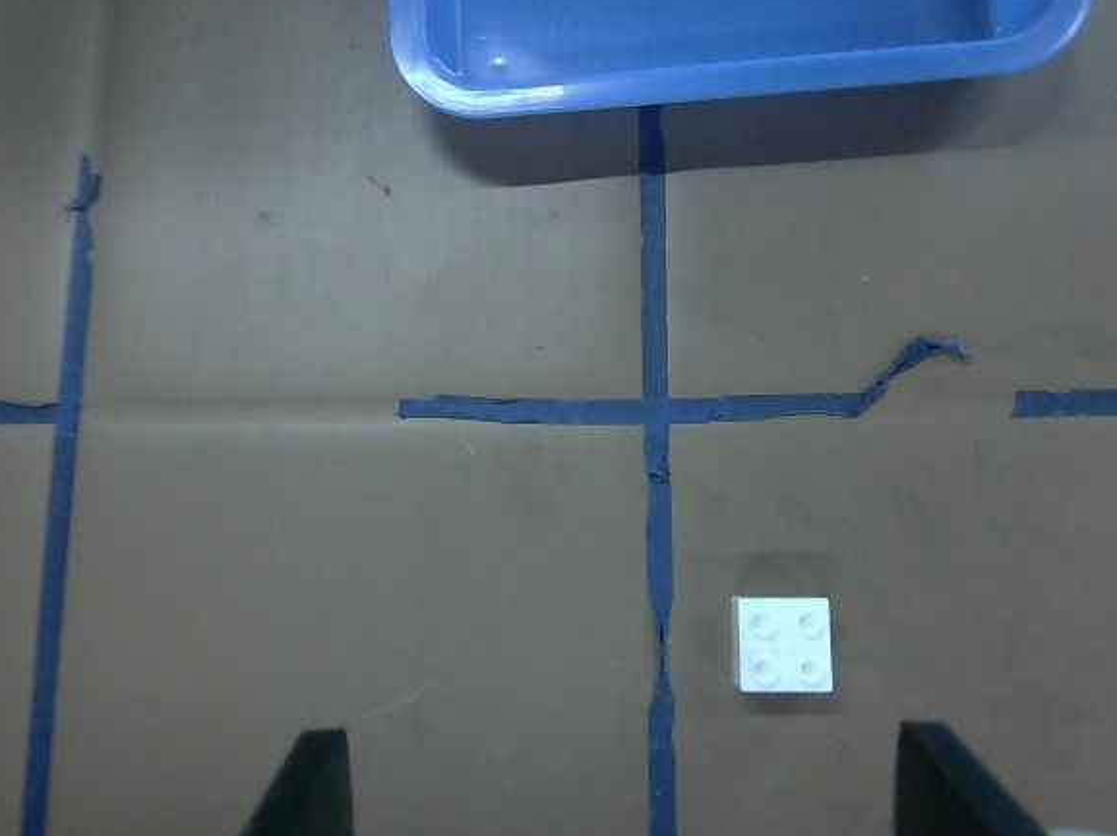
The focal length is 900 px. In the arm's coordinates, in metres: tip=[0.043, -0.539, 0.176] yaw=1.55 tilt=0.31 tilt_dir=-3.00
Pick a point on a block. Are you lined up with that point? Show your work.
Block: pixel (783, 635)
Going straight down, the gripper lands at: (613, 671)
Gap right in the picture ≈ 0.060 m
Gap up in the picture ≈ 0.012 m
Picture right, in the arm's axes = (cos(yaw), sin(yaw)) = (cos(1.55), sin(1.55)) = (0.021, 1.000)
Picture up, in the arm's axes = (-sin(yaw), cos(yaw)) = (-1.000, 0.021)
Move = gap right × picture right + gap up × picture up = 0.060 × (0.021, 1.000) + 0.012 × (-1.000, 0.021) = (-0.011, 0.060) m
New position = tip + move = (0.043, -0.539) + (-0.011, 0.060) = (0.032, -0.479) m
Length of the move = √((-0.011)² + 0.060²) = 0.061 m
Lined up (within 0.02 m)? 0.061 ≥ 0.02, so no
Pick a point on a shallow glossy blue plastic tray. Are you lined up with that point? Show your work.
Shallow glossy blue plastic tray: pixel (494, 35)
Going straight down, the gripper lands at: (613, 671)
Gap right in the picture ≈ -0.041 m
Gap up in the picture ≈ 0.260 m
Picture right, in the arm's axes = (cos(yaw), sin(yaw)) = (cos(1.55), sin(1.55)) = (0.021, 1.000)
Picture up, in the arm's axes = (-sin(yaw), cos(yaw)) = (-1.000, 0.021)
Move = gap right × picture right + gap up × picture up = -0.041 × (0.021, 1.000) + 0.260 × (-1.000, 0.021) = (-0.261, -0.036) m
New position = tip + move = (0.043, -0.539) + (-0.261, -0.036) = (-0.218, -0.575) m
Length of the move = √((-0.261)² + (-0.036)²) = 0.263 m
Lined up (within 0.02 m)? 0.263 ≥ 0.02, so no
